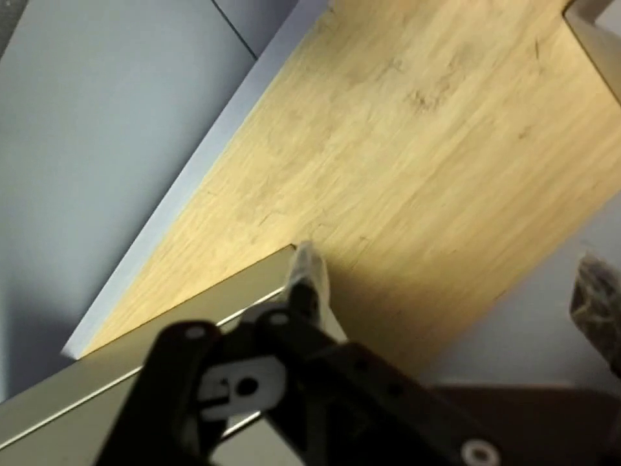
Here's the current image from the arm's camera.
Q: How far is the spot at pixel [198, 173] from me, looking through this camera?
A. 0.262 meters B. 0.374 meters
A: B
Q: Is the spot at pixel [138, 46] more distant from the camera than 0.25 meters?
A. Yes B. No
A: A
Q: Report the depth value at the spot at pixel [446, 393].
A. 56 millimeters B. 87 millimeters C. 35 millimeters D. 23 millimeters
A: B
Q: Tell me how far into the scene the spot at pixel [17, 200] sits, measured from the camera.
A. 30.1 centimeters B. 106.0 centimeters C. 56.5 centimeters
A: C
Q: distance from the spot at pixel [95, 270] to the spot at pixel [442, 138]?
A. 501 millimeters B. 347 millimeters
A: B
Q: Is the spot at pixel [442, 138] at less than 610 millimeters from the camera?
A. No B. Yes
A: B
